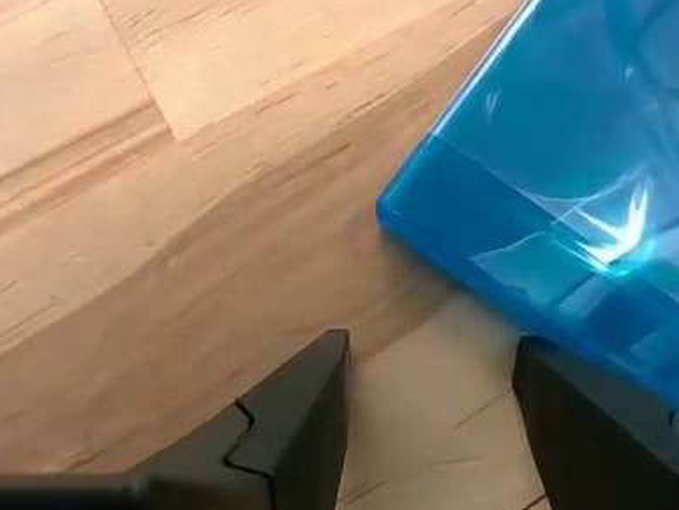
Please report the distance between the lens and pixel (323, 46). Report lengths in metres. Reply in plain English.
Pixel (323, 46) is at a depth of 0.118 m.
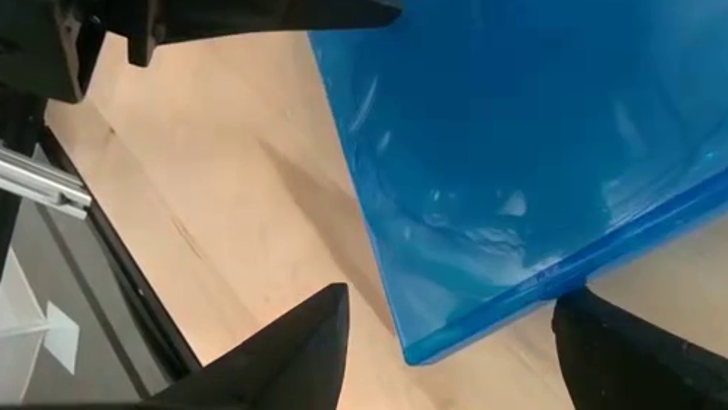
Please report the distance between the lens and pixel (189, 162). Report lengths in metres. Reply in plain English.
Pixel (189, 162) is at a depth of 0.279 m.
